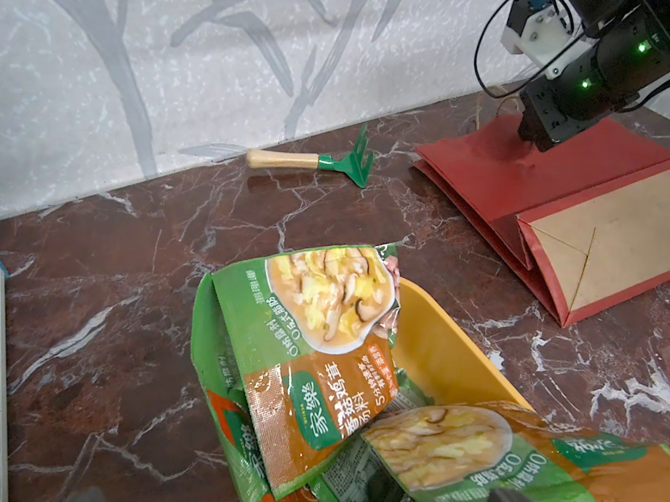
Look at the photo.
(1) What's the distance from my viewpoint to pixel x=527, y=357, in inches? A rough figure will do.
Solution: Roughly 15 in from the viewpoint.
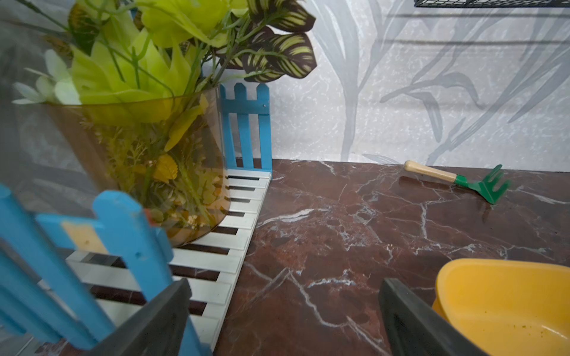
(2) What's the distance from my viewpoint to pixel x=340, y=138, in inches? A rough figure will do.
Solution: Roughly 19 in from the viewpoint.
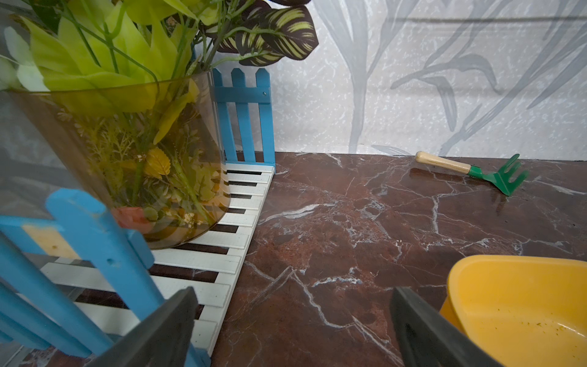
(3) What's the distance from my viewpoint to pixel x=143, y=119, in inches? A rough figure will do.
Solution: Roughly 7 in from the viewpoint.
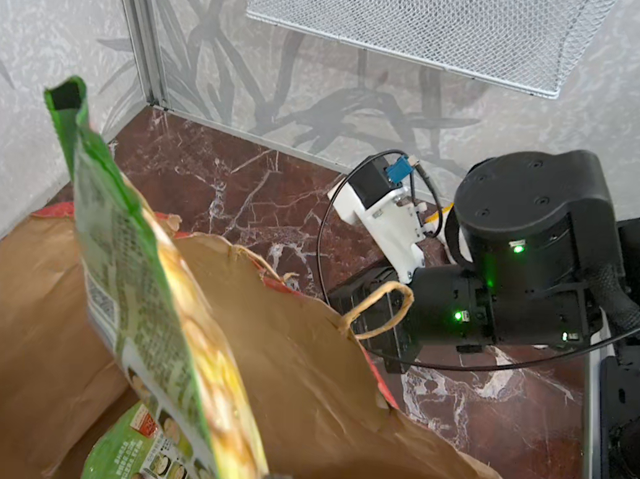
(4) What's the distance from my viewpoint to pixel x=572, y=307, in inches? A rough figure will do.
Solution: Roughly 10 in from the viewpoint.
